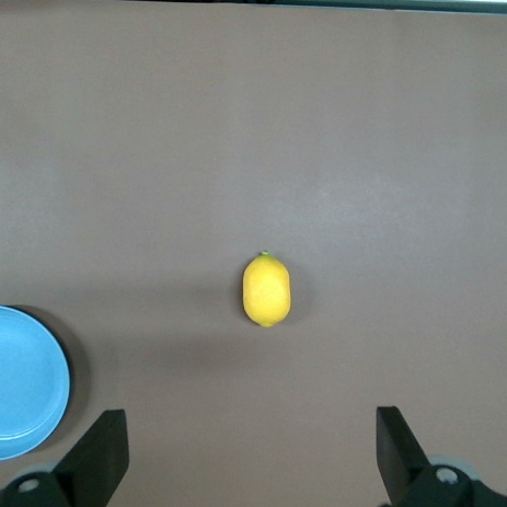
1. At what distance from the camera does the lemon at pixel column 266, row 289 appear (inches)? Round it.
20
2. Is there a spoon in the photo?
No, there is no spoon in view.
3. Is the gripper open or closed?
Open
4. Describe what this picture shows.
A yellow lemon sits on a plain greyish-beige surface, with part of a round blue dish at the left edge and two black gripper fingers at the bottom.
